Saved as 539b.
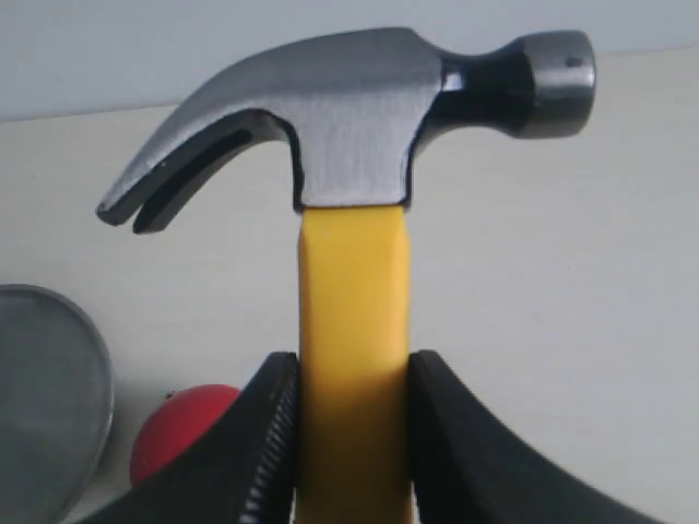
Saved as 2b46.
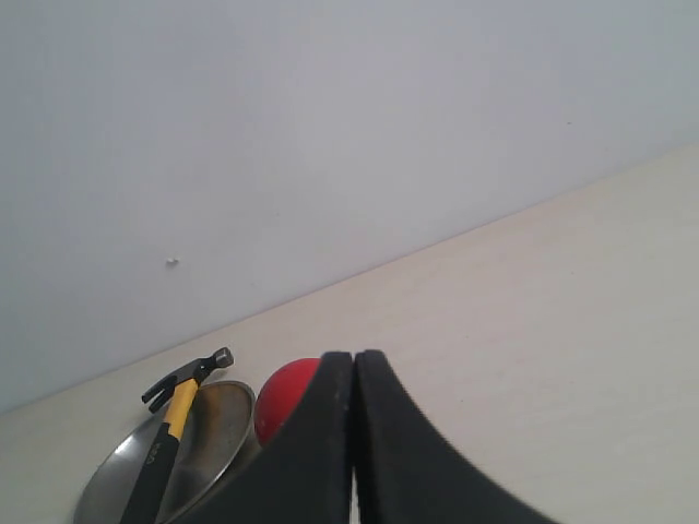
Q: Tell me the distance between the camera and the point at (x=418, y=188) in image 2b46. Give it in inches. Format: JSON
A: {"answer_in": 26.3}
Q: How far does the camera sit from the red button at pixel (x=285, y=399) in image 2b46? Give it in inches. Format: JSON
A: {"answer_in": 17.1}
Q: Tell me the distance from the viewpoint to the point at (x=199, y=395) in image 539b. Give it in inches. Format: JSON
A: {"answer_in": 13.1}
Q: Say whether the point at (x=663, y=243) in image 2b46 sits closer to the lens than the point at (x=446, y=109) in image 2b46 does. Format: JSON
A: {"answer": true}
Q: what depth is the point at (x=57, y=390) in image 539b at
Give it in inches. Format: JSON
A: {"answer_in": 16.0}
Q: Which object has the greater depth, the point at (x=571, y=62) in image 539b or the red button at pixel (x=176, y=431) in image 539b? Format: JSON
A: {"answer": "red button at pixel (x=176, y=431) in image 539b"}
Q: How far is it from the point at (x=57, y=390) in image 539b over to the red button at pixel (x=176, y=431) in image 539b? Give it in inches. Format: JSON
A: {"answer_in": 5.8}
